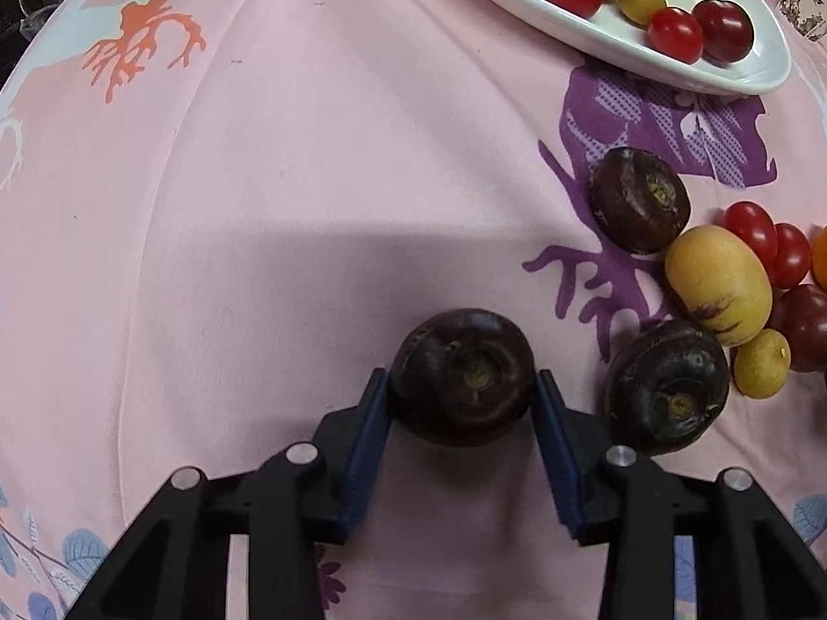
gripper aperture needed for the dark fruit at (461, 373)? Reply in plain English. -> For the dark fruit at (461, 373), the width is 4.1 centimetres.
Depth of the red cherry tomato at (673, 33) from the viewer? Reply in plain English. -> As far as I can tell, the red cherry tomato at (673, 33) is 15.4 centimetres from the camera.
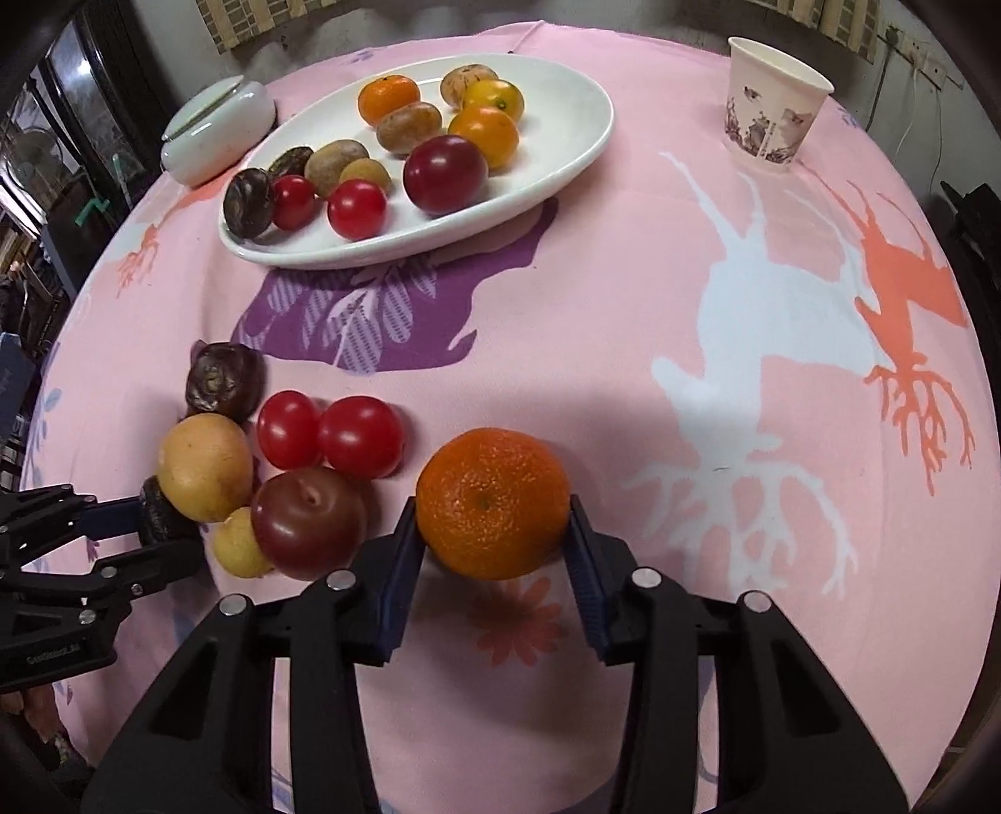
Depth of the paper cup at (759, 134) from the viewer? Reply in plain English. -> As far as I can tell, the paper cup at (759, 134) is 15.1 centimetres from the camera.
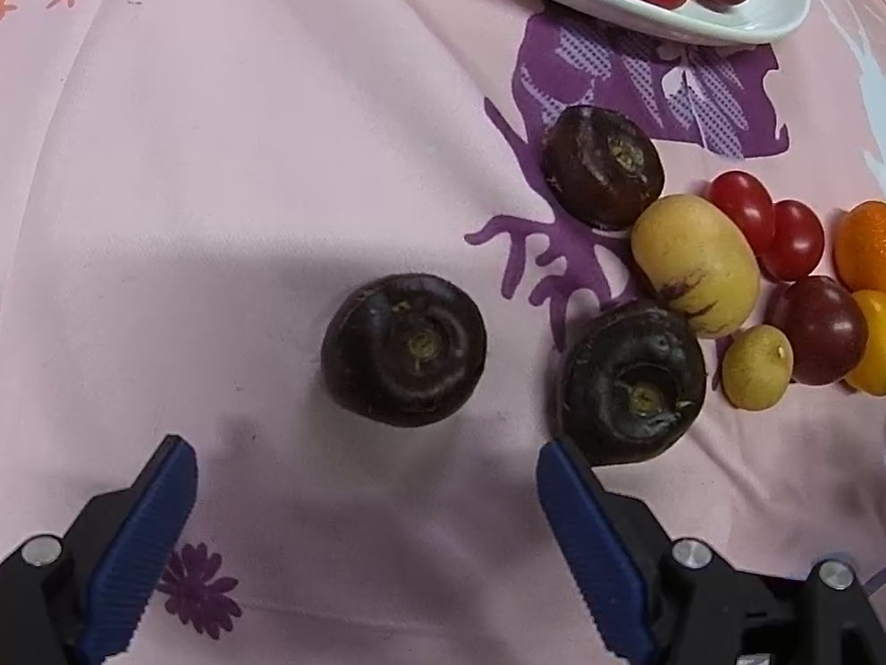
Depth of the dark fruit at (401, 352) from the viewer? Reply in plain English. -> As far as I can tell, the dark fruit at (401, 352) is 13.8 centimetres from the camera.
